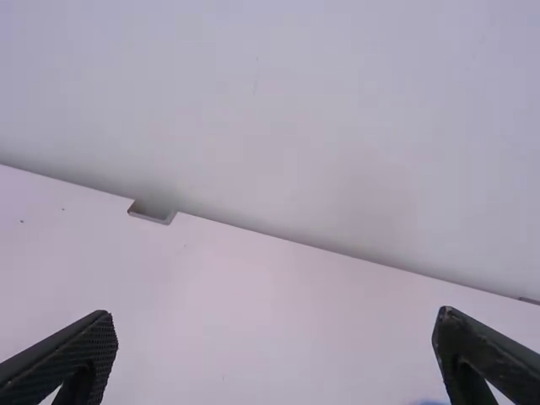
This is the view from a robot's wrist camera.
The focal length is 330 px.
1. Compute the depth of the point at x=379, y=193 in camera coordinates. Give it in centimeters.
42
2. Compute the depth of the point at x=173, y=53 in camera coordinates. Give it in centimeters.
36
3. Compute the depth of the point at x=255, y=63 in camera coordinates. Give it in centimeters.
35
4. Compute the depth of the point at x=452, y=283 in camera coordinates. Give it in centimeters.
48
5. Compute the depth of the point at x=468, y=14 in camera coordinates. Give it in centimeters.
29
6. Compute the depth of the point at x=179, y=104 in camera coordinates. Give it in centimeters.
40
